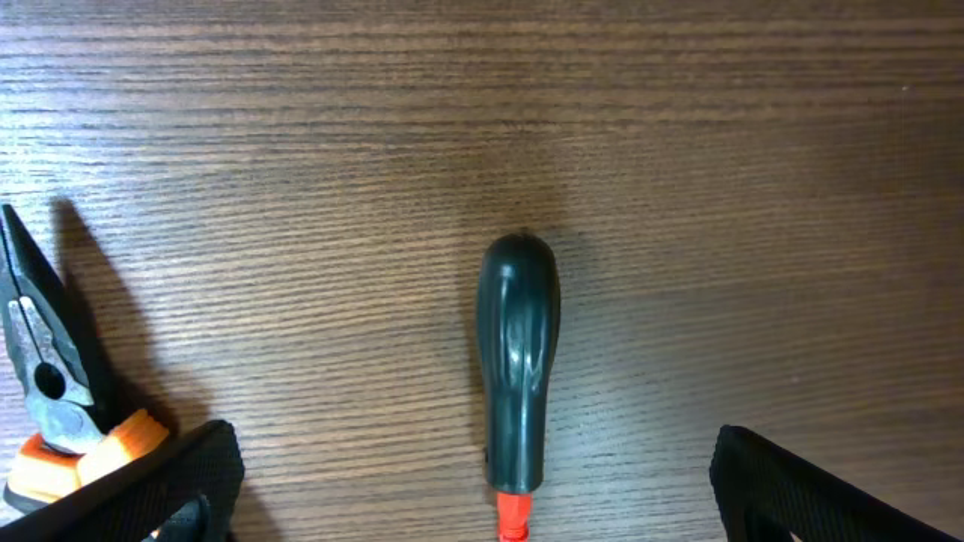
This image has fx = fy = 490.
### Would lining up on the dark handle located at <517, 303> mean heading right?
Yes

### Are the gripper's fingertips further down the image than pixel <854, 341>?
Yes

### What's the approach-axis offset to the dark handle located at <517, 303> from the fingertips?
4.1 cm

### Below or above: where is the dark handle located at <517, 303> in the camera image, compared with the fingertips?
Above

